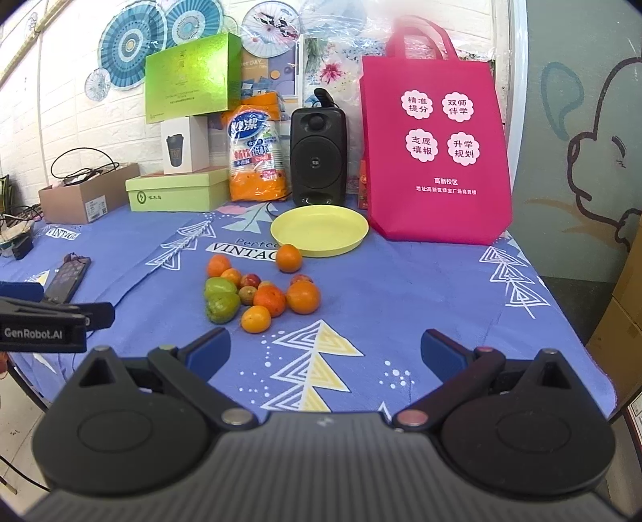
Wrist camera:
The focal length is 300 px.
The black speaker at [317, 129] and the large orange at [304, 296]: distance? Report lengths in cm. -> 40.1cm
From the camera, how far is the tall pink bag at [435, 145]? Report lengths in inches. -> 21.3in
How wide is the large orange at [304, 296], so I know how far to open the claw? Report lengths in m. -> 0.043m
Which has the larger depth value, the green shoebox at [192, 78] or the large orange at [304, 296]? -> the green shoebox
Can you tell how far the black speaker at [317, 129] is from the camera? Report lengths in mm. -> 604mm
